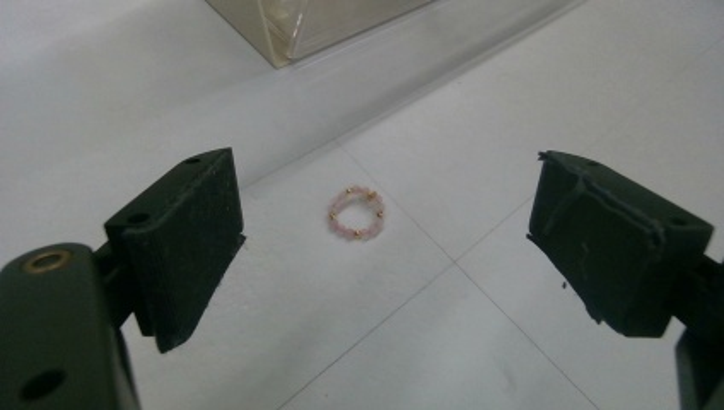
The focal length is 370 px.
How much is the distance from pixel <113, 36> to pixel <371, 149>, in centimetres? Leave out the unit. 18.8
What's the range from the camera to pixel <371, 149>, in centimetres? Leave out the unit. 20.0
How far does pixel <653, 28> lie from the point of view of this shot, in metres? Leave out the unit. 0.287
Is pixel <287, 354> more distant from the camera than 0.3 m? No
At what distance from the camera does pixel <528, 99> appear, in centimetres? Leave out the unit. 23.0
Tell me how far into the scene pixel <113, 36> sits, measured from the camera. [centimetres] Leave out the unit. 23.8
